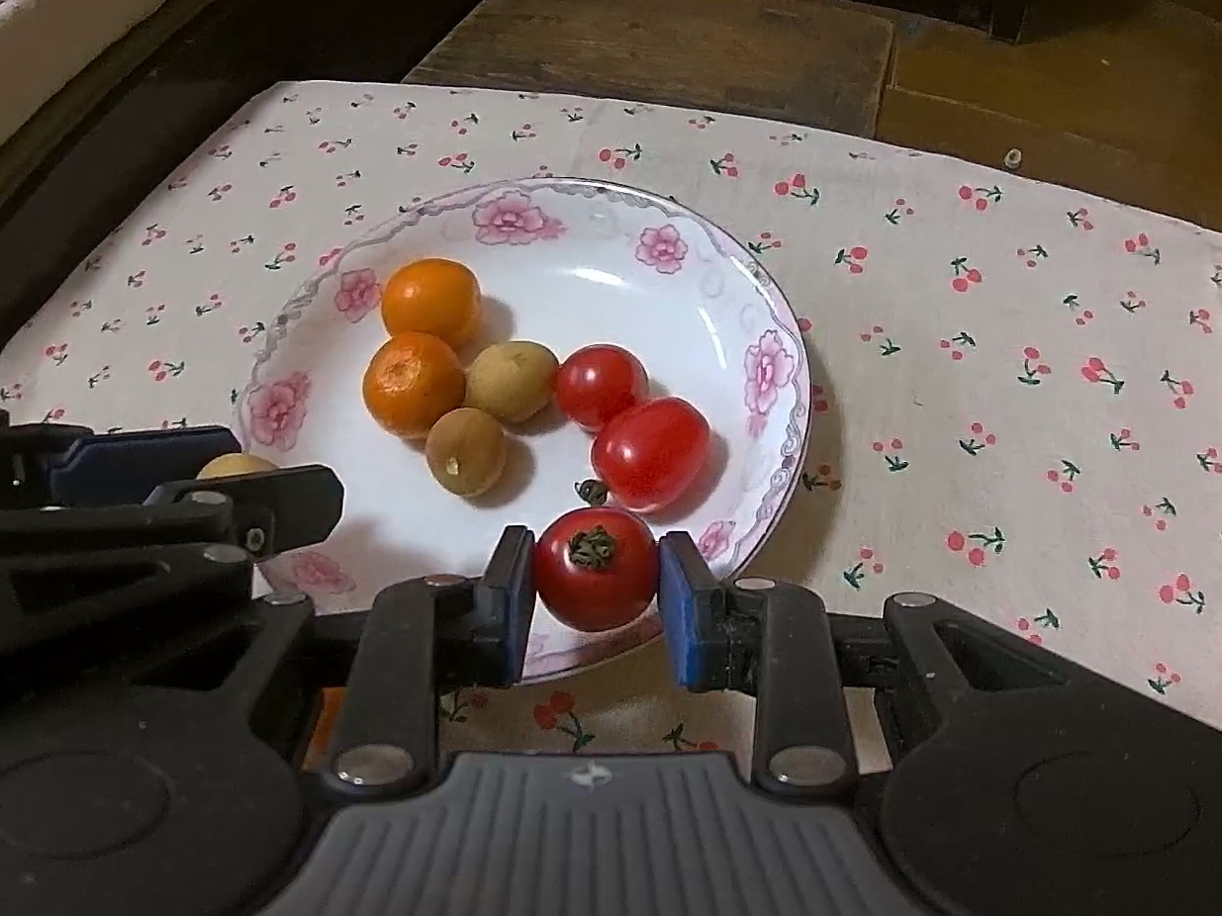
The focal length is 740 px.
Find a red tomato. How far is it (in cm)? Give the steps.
Pixel: (596, 561)
Opposite edges: (596, 508), (596, 631)
Size in the image = 631 - 508 = 123 px
Physical size ≈ 2.4 cm
Distance = focal length * physical size / size in the image = 740 * 2.4 / 123 = 14.4 cm
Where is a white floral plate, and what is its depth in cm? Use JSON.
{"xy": [574, 262], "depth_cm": 27.6}
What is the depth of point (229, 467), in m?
0.17
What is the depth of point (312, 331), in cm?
25.7
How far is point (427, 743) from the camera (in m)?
0.06
